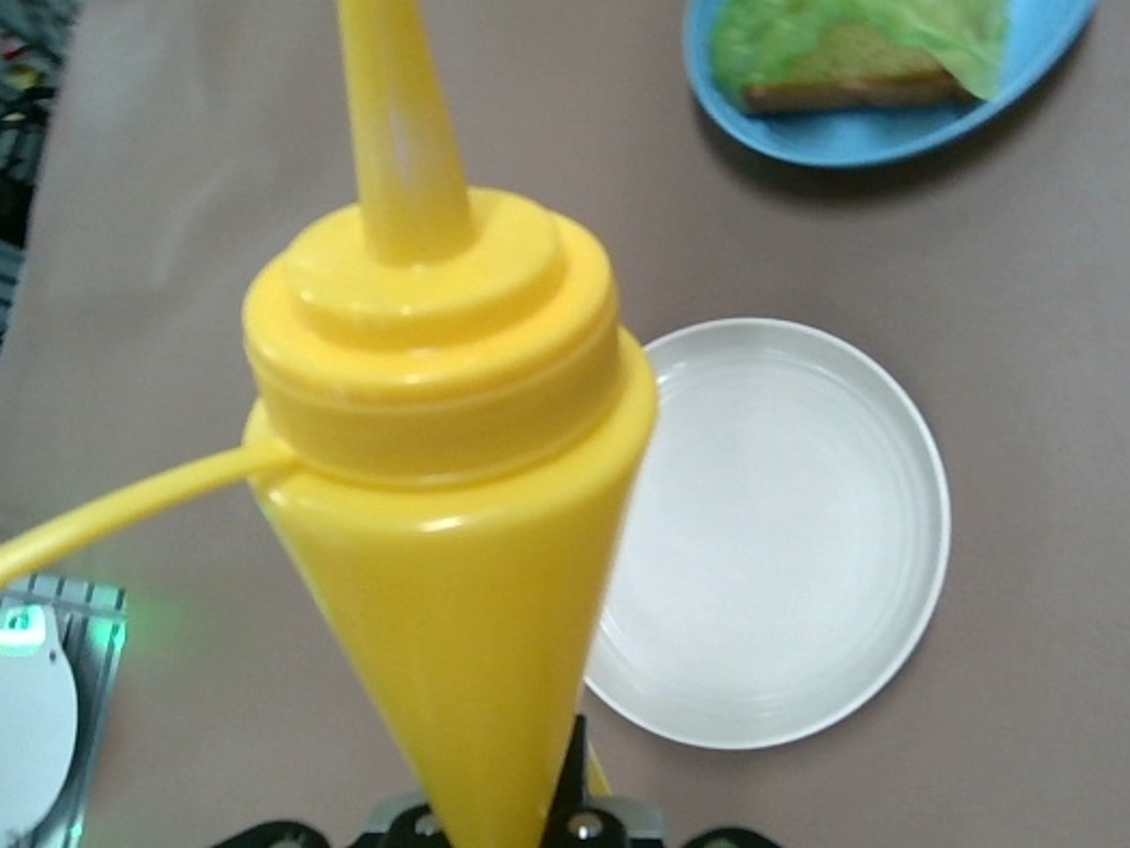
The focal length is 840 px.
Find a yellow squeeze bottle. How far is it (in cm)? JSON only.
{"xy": [457, 388], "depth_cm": 7.0}
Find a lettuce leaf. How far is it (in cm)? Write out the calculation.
Location: (939, 5)
Edges: (720, 16), (1006, 21)
Span in the image = sqrt((1006 - 720)**2 + (21 - 16)**2) = 286 px
Real span ~ 14.0 cm
Depth = focal length * real span / span in the image = 840 * 14.0 / 286 = 41.1 cm
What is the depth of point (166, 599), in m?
0.583
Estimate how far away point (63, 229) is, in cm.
74.8
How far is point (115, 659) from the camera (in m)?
0.596
